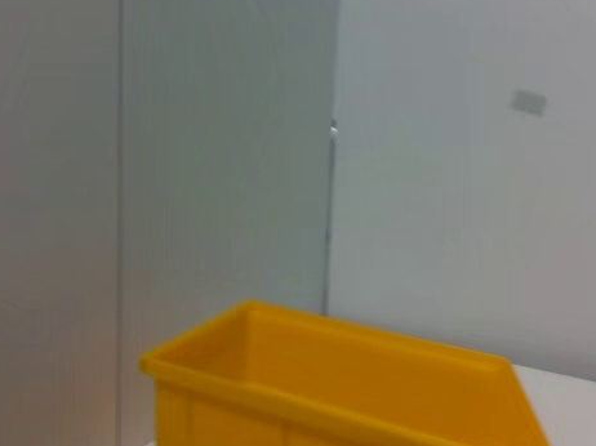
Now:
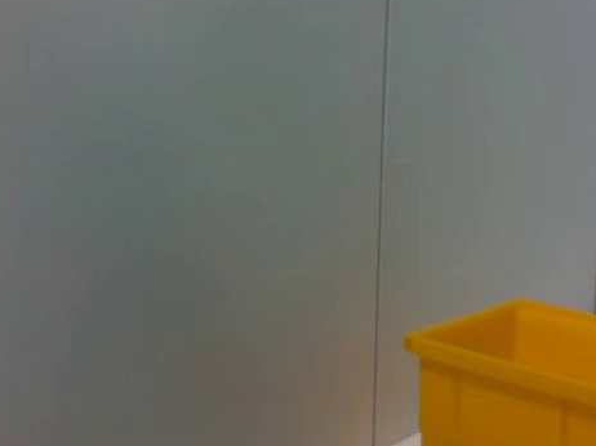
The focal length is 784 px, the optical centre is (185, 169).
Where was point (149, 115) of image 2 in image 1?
out of view
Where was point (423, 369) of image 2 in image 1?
[158, 390]
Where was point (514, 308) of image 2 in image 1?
[247, 311]
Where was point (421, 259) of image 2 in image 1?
[163, 263]
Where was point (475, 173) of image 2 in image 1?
[215, 172]
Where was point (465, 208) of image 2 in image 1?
[206, 207]
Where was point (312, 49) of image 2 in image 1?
[43, 60]
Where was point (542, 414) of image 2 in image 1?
[266, 431]
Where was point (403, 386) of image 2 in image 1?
[146, 390]
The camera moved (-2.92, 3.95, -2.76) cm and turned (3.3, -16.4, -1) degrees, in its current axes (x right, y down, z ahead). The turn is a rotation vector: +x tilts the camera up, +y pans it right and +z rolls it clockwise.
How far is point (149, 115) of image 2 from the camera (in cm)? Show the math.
Same point in image 1: out of view, so can't triangulate
Depth by eye ~ 42.2 cm
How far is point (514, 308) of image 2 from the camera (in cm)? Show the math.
Same point in image 1: (247, 311)
Lens distortion: small
With the camera's turn undone = (247, 311) rotated by (-3.3, 16.4, 1) degrees = (484, 373)
Shift in y = 373 - 308 = 65 px
Pixels from centre = 373 - 169 = 204 px
Depth = (focal length * move down - pixels from centre * move ahead) / shift = (784 * 3.95 - 204 * (-2.76)) / 65 = (3096.8 - (-563.04)) / 65 = 3659.84 / 65 = 56.3 cm
